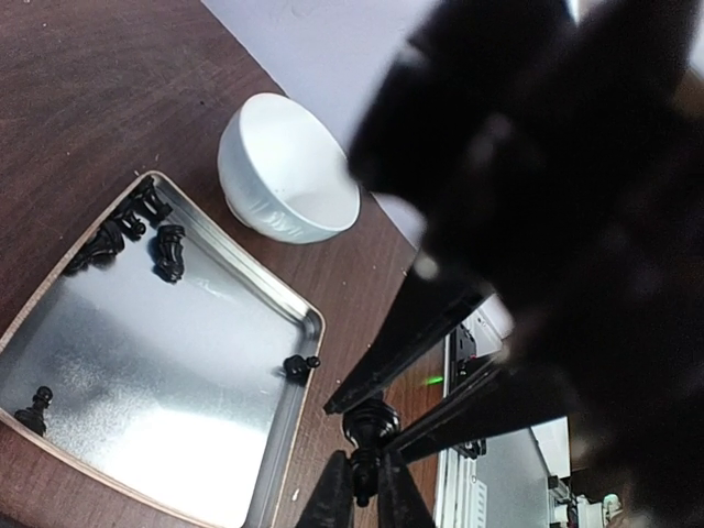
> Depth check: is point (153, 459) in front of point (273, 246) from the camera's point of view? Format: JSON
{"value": true}
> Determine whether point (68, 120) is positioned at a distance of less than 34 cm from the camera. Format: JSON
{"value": true}
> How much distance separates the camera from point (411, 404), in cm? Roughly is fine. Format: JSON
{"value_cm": 37}
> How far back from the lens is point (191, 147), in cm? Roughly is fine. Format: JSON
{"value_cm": 25}
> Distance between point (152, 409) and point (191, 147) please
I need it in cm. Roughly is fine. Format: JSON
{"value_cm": 19}
